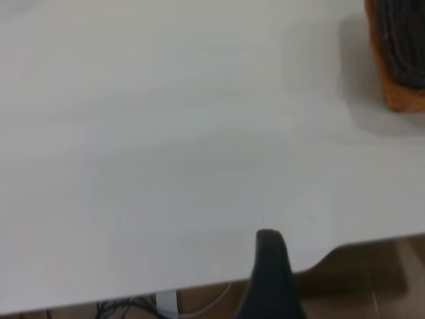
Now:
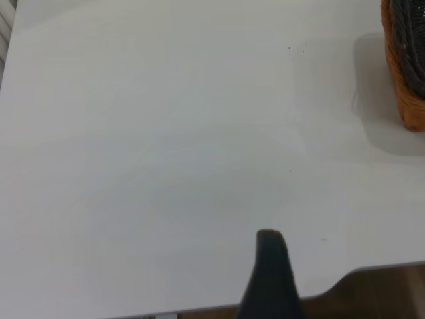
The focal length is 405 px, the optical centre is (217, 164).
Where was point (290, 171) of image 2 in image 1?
[280, 155]
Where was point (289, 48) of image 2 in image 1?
[276, 32]
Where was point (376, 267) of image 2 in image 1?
[361, 242]
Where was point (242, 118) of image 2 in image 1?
[233, 105]
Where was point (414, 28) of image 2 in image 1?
[395, 17]
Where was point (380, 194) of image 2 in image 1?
[364, 174]
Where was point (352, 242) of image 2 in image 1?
[339, 219]
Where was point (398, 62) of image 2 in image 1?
[380, 48]
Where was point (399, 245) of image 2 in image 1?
[381, 221]
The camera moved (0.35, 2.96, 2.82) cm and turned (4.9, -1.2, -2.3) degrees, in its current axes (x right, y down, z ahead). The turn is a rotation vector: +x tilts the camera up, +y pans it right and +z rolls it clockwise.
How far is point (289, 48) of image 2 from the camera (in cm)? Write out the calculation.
Match in image 1: (276, 32)
Lens distortion: small
Without the rotation = (276, 32) rotated by (-4.9, 1.2, 2.3) degrees = (288, 72)
Parallax in y = 72 - 48 = 24 px
Pixels from centre = 72 - 164 = -92 px
Depth = (focal length × move down - pixels from centre × move ahead) / parallax = (405 × 2.96 - (-92) × 2.82) / 24 = (1198.8 - (-259.44)) / 24 = 1458.24 / 24 = 60.8 cm
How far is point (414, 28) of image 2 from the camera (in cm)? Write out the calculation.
Match in image 1: (395, 17)
Lens distortion: small
Without the rotation = (395, 17) rotated by (-4.9, 1.2, 2.3) degrees = (405, 61)
Parallax in y = 61 - 28 = 33 px
Pixels from centre = 61 - 164 = -103 px
Depth = (focal length × move down - pixels from centre × move ahead) / parallax = (405 × 2.96 - (-103) × 2.82) / 33 = (1198.8 - (-290.46)) / 33 = 1489.26 / 33 = 45.1 cm
